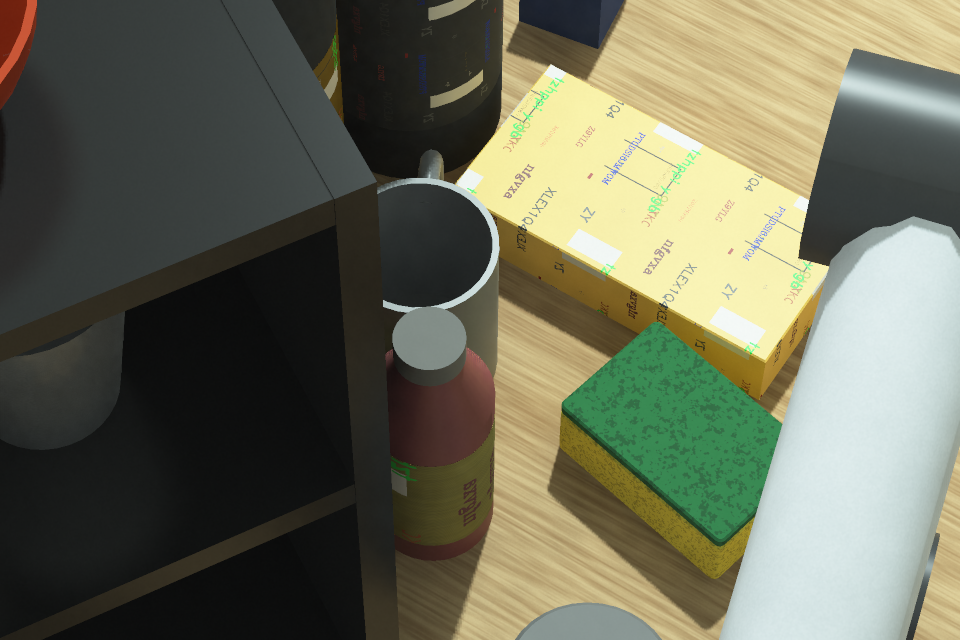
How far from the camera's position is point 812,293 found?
1280 millimetres

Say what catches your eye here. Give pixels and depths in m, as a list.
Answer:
- sponge (674, 445): 1.234 m

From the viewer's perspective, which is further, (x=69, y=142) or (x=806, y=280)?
(x=806, y=280)

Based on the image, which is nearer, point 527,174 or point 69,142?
point 69,142

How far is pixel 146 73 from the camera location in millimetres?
902

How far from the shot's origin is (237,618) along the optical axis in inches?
47.90

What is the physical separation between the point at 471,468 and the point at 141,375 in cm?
18.1

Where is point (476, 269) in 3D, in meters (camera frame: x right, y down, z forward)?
(-0.002, -0.023, 1.275)

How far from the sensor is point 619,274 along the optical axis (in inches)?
50.59

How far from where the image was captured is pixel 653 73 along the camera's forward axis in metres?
1.388

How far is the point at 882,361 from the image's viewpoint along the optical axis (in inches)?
26.26

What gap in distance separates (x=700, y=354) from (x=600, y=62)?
0.592 feet

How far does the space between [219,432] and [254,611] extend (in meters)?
0.189

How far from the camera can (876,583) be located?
65.6 centimetres

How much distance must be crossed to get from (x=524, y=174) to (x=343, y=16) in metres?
0.118

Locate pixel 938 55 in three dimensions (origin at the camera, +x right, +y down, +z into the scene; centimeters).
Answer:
(22.7, -13.1, 139.4)

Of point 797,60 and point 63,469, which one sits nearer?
point 63,469

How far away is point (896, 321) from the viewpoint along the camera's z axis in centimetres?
66.9
